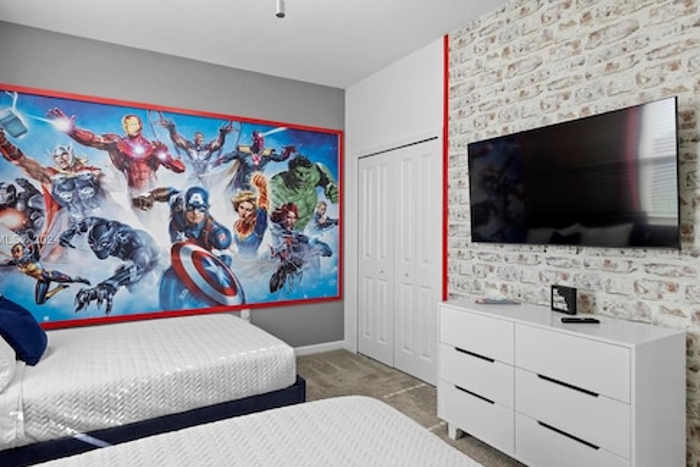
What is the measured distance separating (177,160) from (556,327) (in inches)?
122

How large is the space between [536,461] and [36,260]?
3509 mm

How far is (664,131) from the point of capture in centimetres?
210

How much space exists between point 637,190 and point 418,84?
203 cm

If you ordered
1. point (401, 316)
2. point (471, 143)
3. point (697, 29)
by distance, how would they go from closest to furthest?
point (697, 29) < point (471, 143) < point (401, 316)

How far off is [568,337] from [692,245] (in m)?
0.72

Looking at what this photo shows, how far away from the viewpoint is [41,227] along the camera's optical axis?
3.22 meters

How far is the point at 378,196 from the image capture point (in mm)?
4235

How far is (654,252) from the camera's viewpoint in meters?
2.24

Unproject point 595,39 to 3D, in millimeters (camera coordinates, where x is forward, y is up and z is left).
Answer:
(2505, 1061, -1342)

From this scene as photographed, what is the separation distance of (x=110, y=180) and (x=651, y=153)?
140 inches

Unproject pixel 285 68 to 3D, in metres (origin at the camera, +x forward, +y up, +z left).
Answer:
(4.04, 1.49, 0.59)

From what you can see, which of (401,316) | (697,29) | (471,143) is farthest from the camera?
(401,316)

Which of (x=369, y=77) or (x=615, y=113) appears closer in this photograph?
(x=615, y=113)

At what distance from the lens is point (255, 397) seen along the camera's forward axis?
254cm

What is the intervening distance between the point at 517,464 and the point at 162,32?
145 inches

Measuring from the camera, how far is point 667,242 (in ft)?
6.95

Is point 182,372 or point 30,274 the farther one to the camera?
point 30,274

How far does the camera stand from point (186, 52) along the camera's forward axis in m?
3.67

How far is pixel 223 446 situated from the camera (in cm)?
147

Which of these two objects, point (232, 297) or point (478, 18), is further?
point (232, 297)

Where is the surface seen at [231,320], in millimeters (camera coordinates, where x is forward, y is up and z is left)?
(3472, -687, 940)

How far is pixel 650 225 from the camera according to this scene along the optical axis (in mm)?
2178
